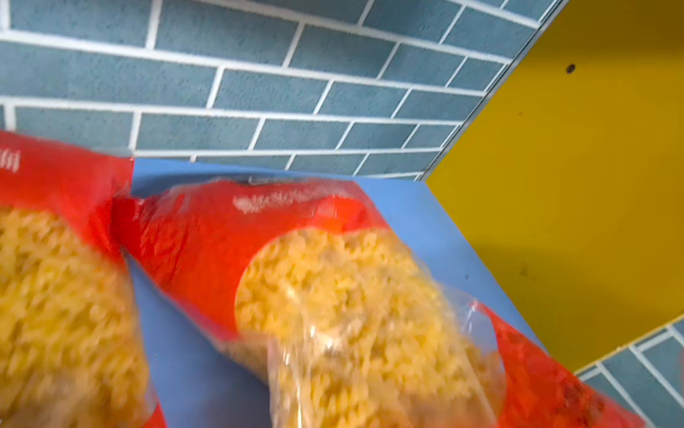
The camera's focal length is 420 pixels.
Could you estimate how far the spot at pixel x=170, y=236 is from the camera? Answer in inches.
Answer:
Estimated at 7.1 inches.
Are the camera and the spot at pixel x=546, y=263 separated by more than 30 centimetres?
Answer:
Yes
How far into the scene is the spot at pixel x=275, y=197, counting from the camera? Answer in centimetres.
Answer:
Estimated at 21.2 centimetres.
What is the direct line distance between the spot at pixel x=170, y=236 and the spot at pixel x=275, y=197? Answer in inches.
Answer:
Roughly 2.2 inches.
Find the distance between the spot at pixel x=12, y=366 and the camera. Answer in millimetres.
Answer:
I'd say 110 millimetres.
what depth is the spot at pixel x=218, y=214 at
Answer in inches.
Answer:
The camera is 7.4 inches from the spot at pixel x=218, y=214.
